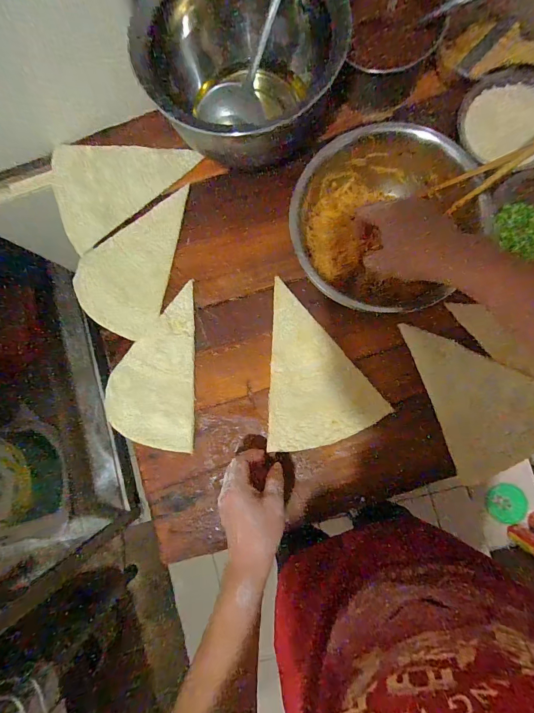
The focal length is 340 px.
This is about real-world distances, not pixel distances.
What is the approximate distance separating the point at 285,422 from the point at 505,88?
550 millimetres

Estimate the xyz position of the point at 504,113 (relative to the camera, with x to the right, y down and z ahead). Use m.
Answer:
(0.333, -0.340, 0.478)

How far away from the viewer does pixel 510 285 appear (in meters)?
0.469

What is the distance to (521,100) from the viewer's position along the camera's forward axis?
0.460 meters

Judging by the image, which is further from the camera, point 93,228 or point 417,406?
point 93,228

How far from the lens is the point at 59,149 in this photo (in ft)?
1.903

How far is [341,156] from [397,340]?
0.262 metres

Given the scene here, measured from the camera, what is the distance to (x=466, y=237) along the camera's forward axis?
1.502 ft

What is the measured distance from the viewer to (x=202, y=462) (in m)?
0.509

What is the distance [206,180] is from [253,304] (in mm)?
205

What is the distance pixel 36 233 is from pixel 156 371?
0.490 m

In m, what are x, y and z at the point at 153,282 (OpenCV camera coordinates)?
(-0.177, -0.115, 0.533)

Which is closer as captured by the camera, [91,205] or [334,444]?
[334,444]

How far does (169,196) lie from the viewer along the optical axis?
0.536 m

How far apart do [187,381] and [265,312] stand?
0.157m

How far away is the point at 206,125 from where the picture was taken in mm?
515

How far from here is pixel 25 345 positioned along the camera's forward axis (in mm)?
382

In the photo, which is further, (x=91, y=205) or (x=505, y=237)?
(x=91, y=205)

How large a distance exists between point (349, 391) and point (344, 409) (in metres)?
0.027

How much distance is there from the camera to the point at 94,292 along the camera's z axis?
539mm

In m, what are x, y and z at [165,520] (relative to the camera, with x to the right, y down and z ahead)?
(-0.152, 0.244, 0.510)
